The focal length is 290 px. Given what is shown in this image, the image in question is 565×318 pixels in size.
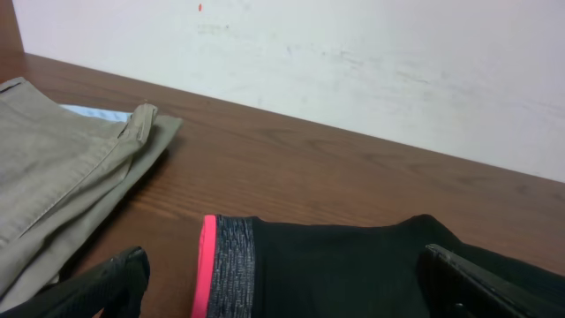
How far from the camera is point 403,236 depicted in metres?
0.35

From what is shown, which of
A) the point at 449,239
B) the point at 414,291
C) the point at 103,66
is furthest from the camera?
the point at 103,66

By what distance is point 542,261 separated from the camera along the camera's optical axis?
0.40 meters

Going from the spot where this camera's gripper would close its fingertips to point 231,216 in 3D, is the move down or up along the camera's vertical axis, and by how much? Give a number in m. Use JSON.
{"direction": "down", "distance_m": 0.028}

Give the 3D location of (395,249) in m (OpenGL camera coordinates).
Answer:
(0.123, -0.100, -0.320)

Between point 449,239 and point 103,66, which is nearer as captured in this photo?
point 449,239

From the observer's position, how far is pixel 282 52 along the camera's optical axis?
1.814 feet

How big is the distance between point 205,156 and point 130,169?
13.0cm

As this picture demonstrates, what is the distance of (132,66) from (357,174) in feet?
1.65

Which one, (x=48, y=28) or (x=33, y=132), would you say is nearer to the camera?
(x=33, y=132)

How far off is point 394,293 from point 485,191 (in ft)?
1.25

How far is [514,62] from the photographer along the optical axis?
529mm

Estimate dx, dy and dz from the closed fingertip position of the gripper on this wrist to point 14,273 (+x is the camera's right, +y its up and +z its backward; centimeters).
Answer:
(-18.3, -4.3, -9.8)

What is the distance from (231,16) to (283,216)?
391 mm

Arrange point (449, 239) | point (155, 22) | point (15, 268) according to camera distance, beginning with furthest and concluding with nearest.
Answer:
point (155, 22)
point (449, 239)
point (15, 268)

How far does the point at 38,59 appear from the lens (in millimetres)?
580

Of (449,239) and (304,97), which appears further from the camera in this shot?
(304,97)

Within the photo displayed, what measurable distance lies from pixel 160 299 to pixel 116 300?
18.8 cm

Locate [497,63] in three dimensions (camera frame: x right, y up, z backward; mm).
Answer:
(398, 182, -532)

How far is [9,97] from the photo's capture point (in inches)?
13.77

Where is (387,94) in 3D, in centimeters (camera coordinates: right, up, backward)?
(20.7, 13.1, -57.7)

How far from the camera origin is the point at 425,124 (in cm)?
60.3

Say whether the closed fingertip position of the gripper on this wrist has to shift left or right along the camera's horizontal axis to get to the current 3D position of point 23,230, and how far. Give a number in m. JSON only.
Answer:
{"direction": "left", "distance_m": 0.190}

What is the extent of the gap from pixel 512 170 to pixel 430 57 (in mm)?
342

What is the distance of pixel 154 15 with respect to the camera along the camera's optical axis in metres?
0.54

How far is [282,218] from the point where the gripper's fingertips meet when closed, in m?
0.26

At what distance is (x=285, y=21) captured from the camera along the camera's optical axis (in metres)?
0.53
